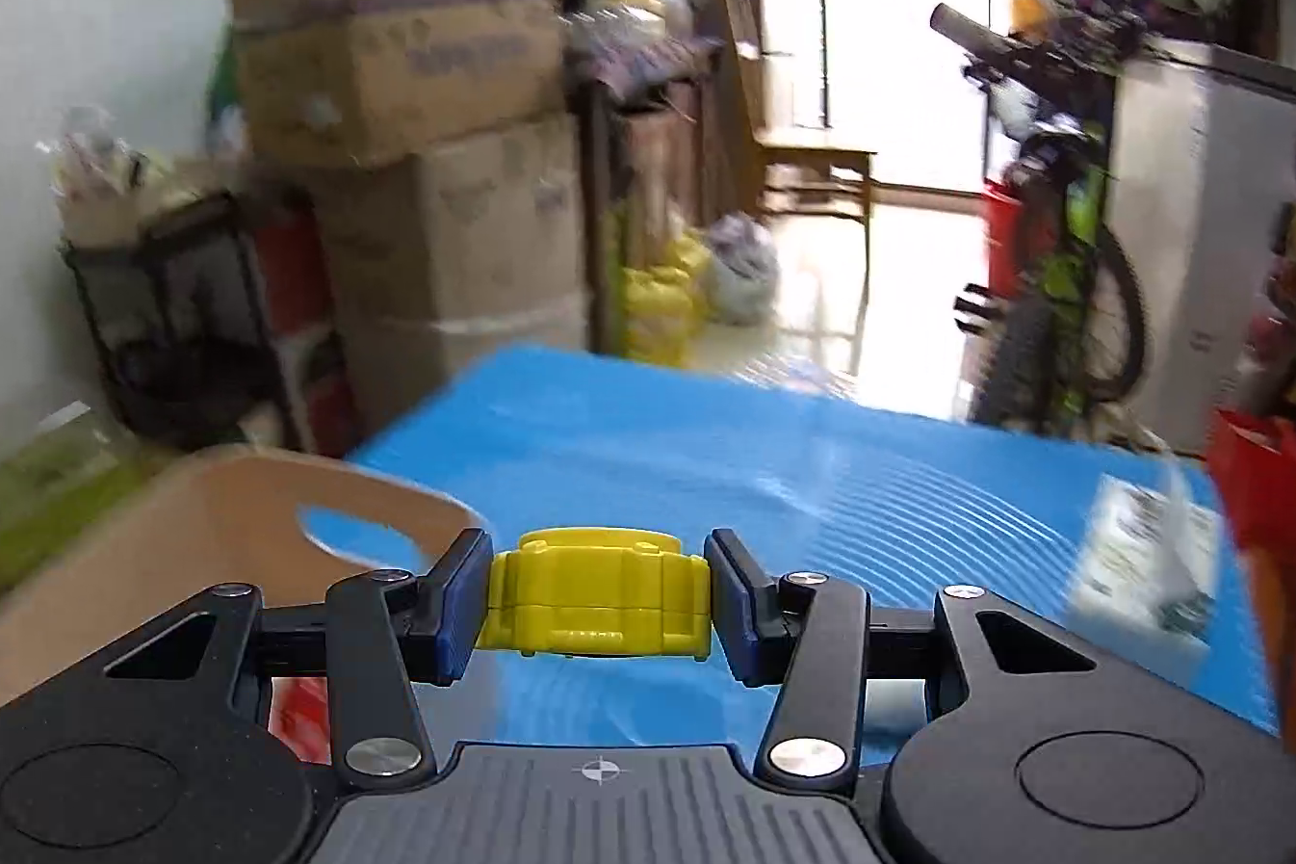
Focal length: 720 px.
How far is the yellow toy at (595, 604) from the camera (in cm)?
12.8
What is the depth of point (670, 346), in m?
1.547
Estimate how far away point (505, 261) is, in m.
1.087
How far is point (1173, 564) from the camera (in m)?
0.264
